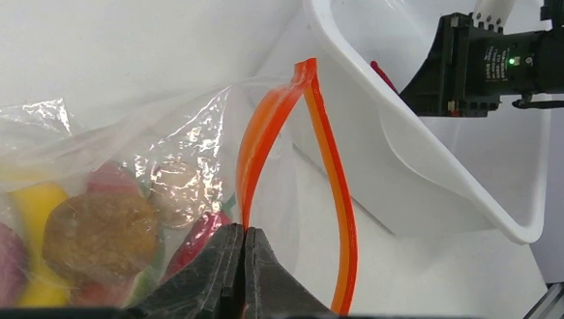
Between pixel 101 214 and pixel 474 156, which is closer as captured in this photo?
pixel 101 214

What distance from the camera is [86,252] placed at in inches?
9.42

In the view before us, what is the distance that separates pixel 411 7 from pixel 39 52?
0.55 m

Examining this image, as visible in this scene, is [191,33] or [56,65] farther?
[191,33]

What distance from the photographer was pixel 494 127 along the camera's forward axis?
0.54 metres

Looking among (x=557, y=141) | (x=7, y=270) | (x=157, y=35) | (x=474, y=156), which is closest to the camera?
(x=7, y=270)

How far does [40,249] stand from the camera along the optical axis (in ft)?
0.79

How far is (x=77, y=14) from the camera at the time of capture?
1.159 feet

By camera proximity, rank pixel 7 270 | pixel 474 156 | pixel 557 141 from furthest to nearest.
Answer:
1. pixel 557 141
2. pixel 474 156
3. pixel 7 270

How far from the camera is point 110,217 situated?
252 mm

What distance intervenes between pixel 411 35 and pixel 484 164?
0.26m

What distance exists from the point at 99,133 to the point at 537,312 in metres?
0.66

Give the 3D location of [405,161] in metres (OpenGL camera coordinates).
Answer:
(0.105, -0.003, -0.367)

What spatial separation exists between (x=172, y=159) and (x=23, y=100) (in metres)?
0.12

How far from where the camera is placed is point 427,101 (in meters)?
0.46

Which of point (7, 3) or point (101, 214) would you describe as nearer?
point (101, 214)

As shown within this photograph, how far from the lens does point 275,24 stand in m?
0.50

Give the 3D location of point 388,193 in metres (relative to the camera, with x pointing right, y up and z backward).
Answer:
(0.106, -0.035, -0.427)

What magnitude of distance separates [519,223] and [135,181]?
35.0cm

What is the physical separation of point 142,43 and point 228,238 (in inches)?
12.09

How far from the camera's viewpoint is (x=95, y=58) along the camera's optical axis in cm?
34.9

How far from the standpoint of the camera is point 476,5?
1.360 feet

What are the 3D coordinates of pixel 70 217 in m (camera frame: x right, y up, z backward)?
(-0.130, -0.035, -0.248)
